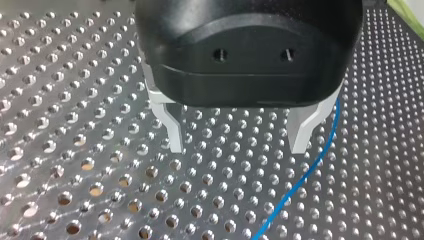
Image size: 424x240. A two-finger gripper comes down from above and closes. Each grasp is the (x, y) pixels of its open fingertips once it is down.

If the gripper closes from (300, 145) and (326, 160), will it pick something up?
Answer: No

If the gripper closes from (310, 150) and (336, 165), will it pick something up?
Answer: No

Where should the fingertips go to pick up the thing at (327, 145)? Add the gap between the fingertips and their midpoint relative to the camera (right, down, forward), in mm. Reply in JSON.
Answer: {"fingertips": [[316, 131], [340, 147]], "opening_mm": 30, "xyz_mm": [117, 10, 315]}

